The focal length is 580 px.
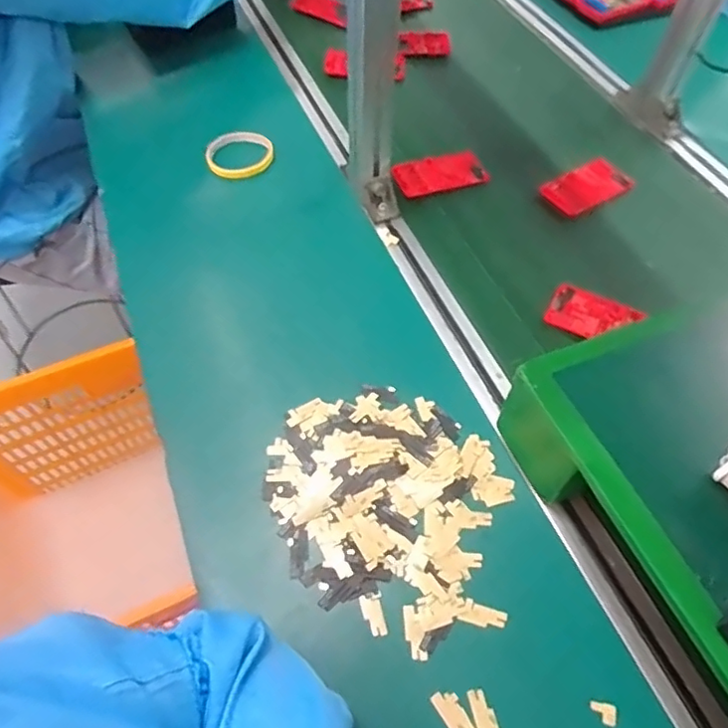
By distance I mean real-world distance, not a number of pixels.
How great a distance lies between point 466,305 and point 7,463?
3.106 ft

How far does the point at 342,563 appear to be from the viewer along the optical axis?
48.6 centimetres

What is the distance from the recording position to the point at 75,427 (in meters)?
1.118

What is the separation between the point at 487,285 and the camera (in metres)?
0.652

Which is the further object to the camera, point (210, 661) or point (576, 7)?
point (576, 7)

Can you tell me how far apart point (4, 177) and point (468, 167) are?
690 mm

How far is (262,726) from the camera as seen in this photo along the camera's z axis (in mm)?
315

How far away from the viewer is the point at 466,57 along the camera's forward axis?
0.938 m

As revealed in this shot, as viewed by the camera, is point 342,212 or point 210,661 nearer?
point 210,661

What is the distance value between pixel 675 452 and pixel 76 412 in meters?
1.019

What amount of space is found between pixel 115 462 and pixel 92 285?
415 millimetres

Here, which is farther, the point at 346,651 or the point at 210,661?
the point at 346,651

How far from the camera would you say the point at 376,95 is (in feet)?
2.030

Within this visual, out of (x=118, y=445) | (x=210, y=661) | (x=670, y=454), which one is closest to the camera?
(x=210, y=661)

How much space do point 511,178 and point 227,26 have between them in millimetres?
534

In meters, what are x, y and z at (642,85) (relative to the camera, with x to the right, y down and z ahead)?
(0.390, -0.390, 0.806)

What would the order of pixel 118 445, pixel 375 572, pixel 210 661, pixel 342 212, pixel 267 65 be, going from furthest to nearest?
1. pixel 118 445
2. pixel 267 65
3. pixel 342 212
4. pixel 375 572
5. pixel 210 661

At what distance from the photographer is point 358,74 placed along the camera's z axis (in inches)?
23.44

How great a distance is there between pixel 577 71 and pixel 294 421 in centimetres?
72.7

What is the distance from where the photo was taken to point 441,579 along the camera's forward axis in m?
0.481

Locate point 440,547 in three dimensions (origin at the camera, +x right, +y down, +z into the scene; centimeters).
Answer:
(6.5, 15.8, 49.6)

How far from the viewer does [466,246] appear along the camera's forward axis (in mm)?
682

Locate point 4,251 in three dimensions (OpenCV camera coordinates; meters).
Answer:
(-0.576, -0.181, 0.925)
